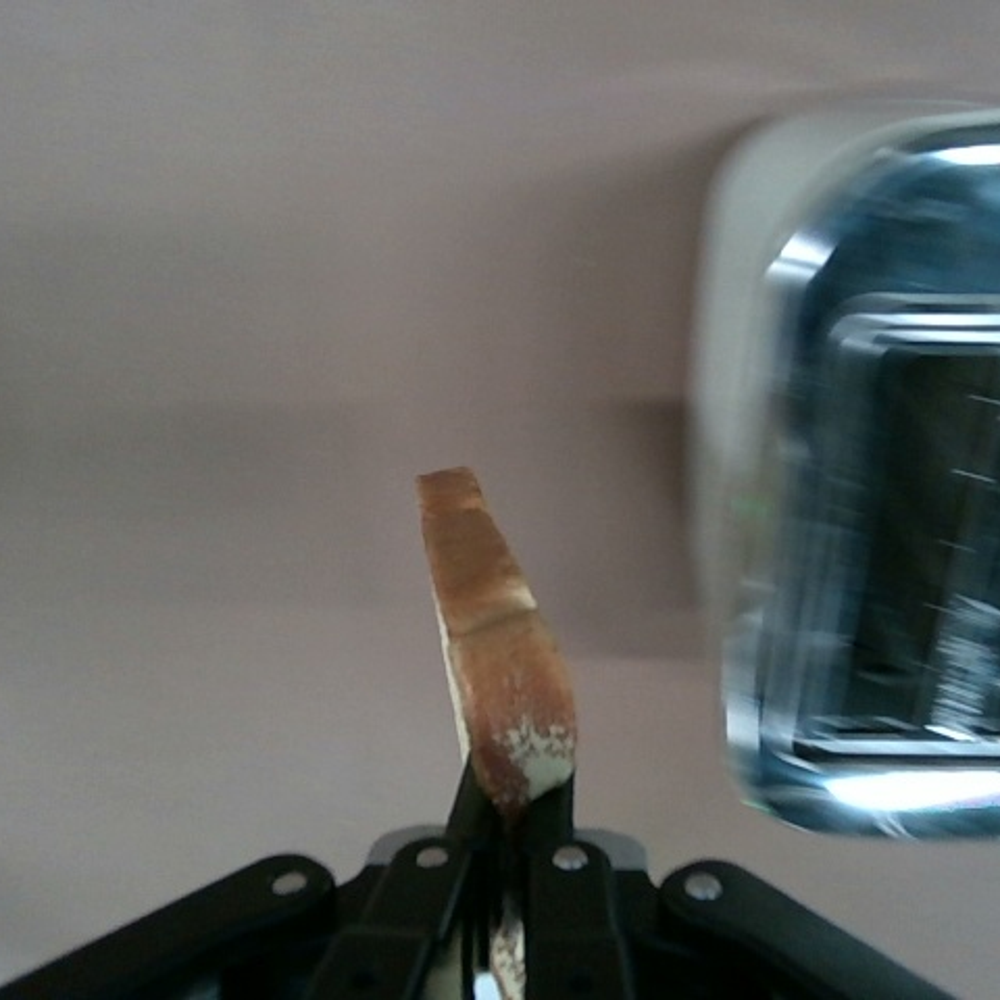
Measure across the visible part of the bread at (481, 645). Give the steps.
Actual span ≈ 1.9 cm
Edges: (443, 652), (548, 633)
Apparent span = √((548 - 443)² + (652 - 633)²) = 107 px
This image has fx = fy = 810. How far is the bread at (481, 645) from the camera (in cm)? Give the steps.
Depth = focal length · actual span / apparent span = 810 · 1.9 / 107 = 14.4 cm
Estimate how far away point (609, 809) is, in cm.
55.0
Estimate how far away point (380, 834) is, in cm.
57.0
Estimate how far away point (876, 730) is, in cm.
28.4
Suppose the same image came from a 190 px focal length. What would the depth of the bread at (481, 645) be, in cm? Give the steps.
Depth = focal length · actual span / apparent span = 190 · 1.9 / 107 = 3.4 cm
